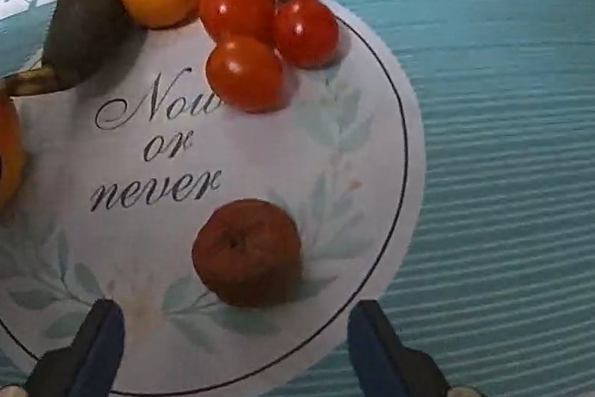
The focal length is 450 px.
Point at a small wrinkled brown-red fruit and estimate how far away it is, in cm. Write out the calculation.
Pixel: (248, 246)
Edge pixels: (192, 252), (300, 252)
Span in the image = 300 - 192 = 108 px
Physical span ~ 3.2 cm
Depth = focal length * physical span / span in the image = 450 * 3.2 / 108 = 13.3 cm
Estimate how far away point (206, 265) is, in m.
0.130
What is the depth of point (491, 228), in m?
0.138
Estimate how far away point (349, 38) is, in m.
0.185
